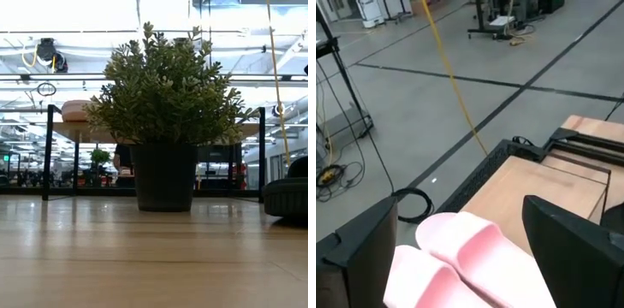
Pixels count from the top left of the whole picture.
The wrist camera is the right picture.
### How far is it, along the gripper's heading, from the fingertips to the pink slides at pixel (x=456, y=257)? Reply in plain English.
The axial distance from the jaws to the pink slides at pixel (x=456, y=257) is 230 millimeters.

